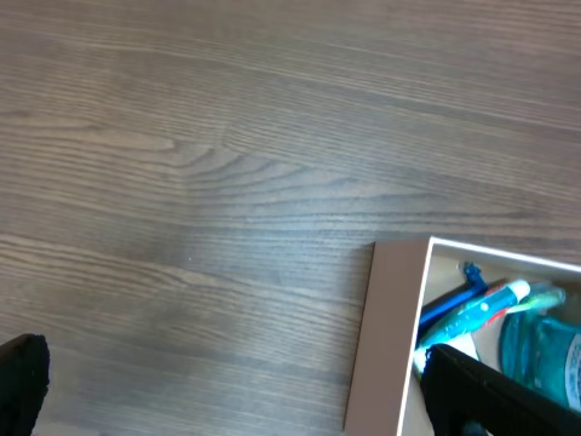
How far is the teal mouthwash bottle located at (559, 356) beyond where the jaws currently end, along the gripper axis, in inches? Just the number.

6.5

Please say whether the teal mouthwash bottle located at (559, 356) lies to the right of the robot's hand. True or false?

true

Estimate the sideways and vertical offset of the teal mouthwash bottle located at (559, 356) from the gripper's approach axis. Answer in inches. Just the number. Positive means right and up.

10.5, -6.6

